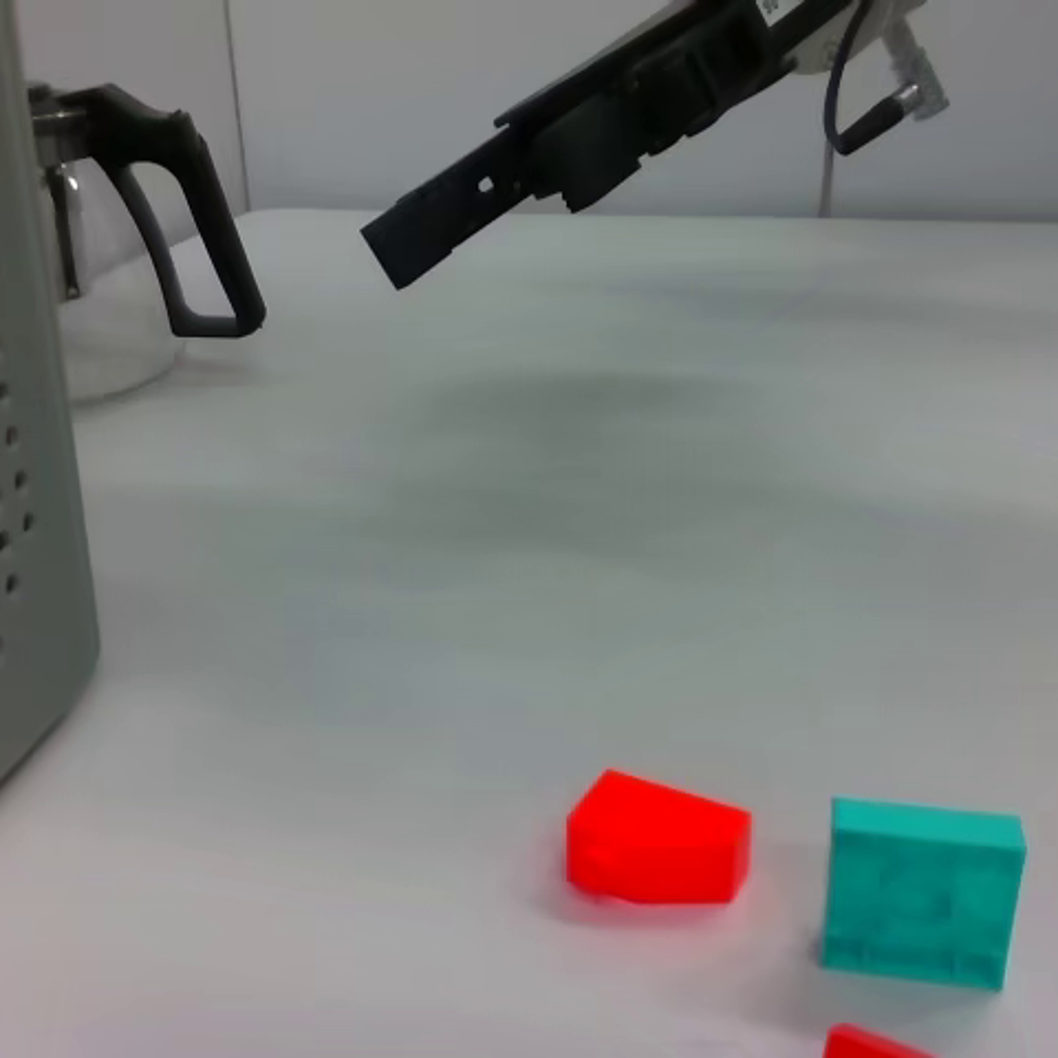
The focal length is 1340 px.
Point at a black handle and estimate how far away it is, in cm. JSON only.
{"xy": [131, 133], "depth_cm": 52.8}
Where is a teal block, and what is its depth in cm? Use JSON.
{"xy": [924, 880], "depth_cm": 23.7}
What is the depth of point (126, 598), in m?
0.399
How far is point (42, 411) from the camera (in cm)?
30.2
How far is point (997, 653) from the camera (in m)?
0.346
